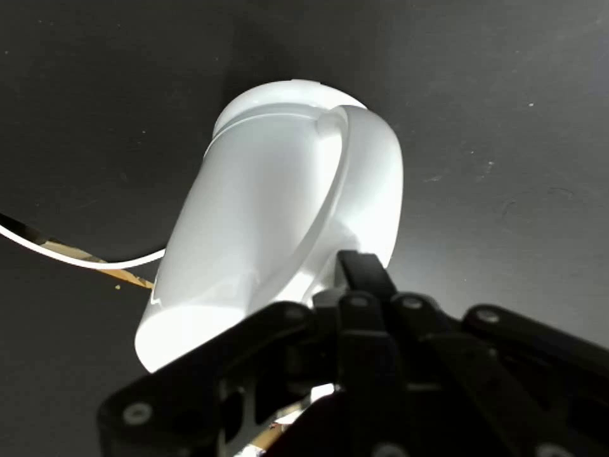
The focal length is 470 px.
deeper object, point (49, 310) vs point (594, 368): point (49, 310)
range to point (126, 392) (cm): 8.9
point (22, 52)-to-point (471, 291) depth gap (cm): 12.8
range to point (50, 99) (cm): 34.8
